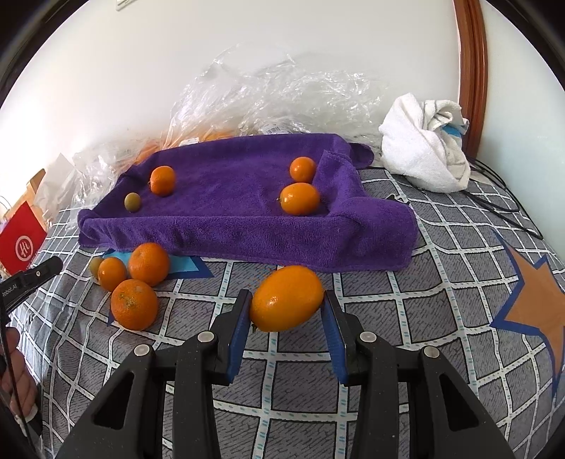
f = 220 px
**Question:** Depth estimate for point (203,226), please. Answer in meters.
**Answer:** Close to 0.16 m.

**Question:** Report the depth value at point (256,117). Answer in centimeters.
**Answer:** Point (256,117) sits about 35 cm away.

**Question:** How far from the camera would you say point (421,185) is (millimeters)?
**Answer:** Looks like 228 mm.

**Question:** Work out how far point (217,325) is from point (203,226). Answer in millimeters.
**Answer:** Best guess: 100 mm.

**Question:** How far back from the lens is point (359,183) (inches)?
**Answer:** It's about 8 in away.

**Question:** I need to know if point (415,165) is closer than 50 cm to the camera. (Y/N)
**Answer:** Y

